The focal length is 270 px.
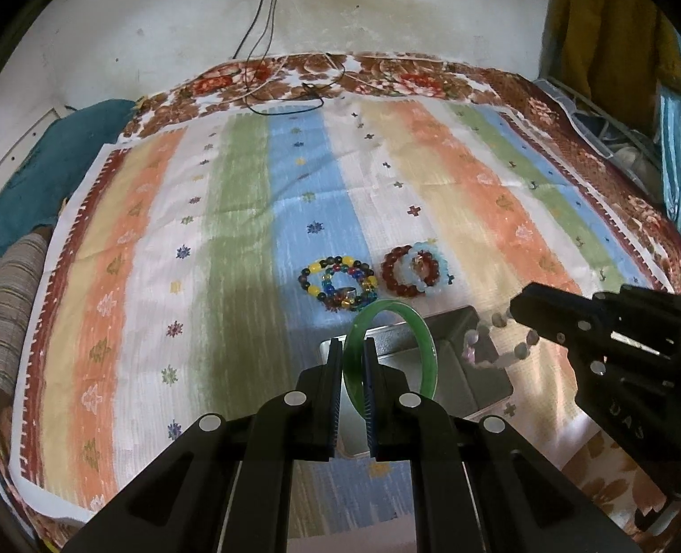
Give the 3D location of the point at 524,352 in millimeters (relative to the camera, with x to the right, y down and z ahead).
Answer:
(109, 45, 132)

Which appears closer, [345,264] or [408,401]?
[408,401]

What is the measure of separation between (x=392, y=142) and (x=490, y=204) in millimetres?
227

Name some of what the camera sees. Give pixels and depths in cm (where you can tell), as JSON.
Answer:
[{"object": "multicoloured bead bracelet", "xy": [338, 286]}, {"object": "striped cloth", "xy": [240, 237], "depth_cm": 35.0}, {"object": "green bangle", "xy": [425, 339]}, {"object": "floral bedspread", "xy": [391, 76], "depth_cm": 70.2}, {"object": "metal tin", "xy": [462, 326], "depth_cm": 23.6}]

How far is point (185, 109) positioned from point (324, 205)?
632mm

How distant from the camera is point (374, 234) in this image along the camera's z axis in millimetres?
355

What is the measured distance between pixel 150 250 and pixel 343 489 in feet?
1.267

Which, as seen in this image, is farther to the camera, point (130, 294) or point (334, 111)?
point (334, 111)

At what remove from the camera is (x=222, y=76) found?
68.0cm

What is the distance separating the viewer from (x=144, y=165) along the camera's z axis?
0.469m

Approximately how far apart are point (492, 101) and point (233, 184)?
2.966 ft

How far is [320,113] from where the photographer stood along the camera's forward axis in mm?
566

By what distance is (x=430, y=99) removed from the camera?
0.664 metres

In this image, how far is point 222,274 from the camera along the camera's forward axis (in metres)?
0.313

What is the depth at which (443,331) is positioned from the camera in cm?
24.6

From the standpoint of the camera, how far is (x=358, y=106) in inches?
23.15

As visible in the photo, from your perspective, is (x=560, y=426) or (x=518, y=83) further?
(x=518, y=83)

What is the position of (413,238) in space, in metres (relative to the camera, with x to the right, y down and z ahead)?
(0.097, -0.050, 0.352)
